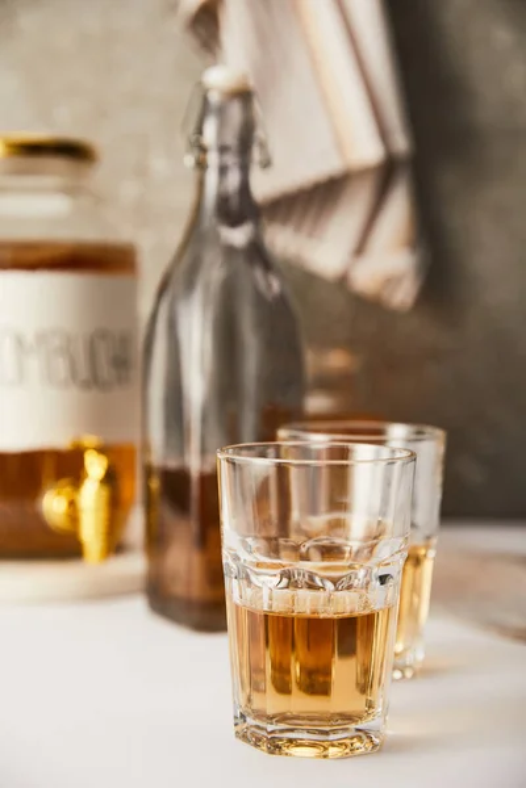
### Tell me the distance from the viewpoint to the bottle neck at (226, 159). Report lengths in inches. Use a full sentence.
The bottle neck at (226, 159) has a depth from the camera of 35.8 in.

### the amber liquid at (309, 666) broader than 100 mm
Nope

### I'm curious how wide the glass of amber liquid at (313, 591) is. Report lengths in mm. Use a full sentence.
The real width of the glass of amber liquid at (313, 591) is roughly 73 mm.

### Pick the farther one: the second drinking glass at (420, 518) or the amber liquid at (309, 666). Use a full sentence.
Given the second drinking glass at (420, 518) and the amber liquid at (309, 666), the farther one from the lens is the second drinking glass.

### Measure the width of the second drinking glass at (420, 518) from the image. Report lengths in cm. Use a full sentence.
For the second drinking glass at (420, 518), the width is 8.4 cm.

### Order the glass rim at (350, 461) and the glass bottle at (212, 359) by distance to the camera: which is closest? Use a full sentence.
Between the glass rim at (350, 461) and the glass bottle at (212, 359), the lens is nearest to the glass rim.

